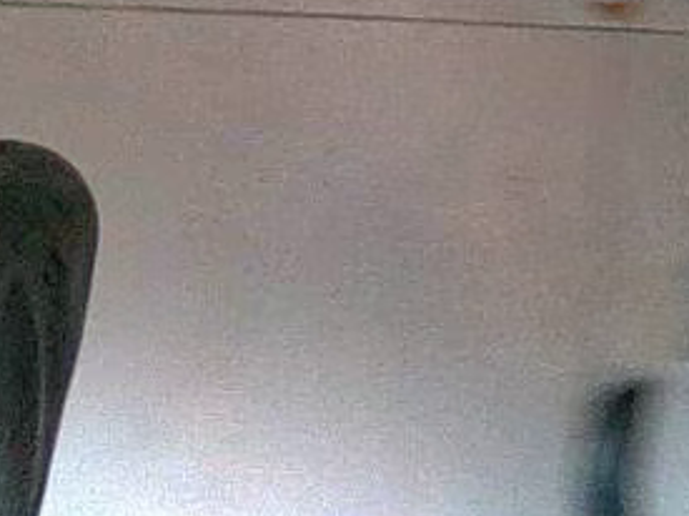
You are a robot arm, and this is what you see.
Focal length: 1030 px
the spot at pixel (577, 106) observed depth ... 53.0cm.
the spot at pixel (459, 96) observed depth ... 53.5cm.
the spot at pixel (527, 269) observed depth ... 53.5cm.
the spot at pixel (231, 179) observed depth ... 54.1cm.
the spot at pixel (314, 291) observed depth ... 54.3cm.
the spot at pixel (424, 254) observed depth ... 53.9cm.
